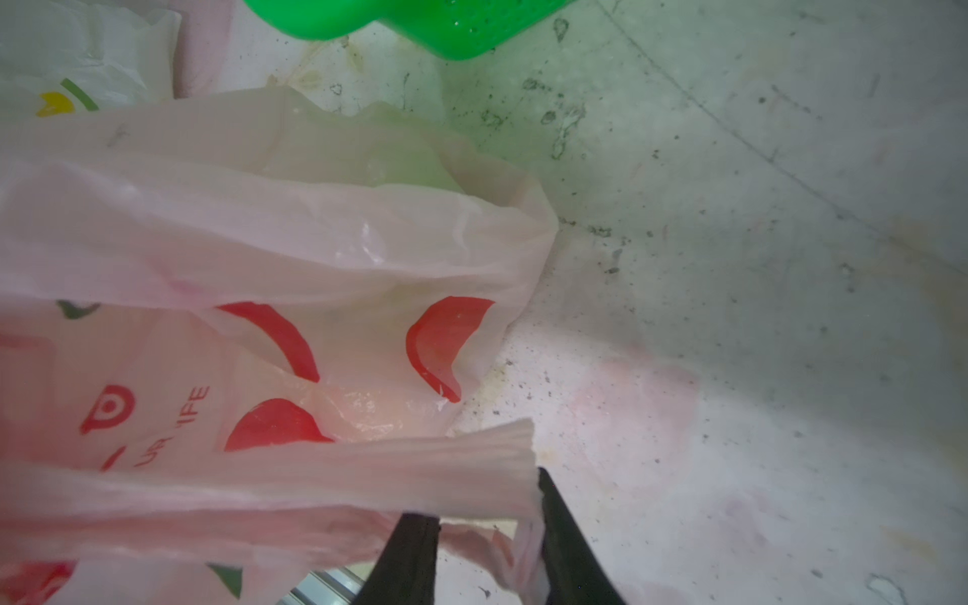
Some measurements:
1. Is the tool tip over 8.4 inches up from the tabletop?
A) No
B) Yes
A
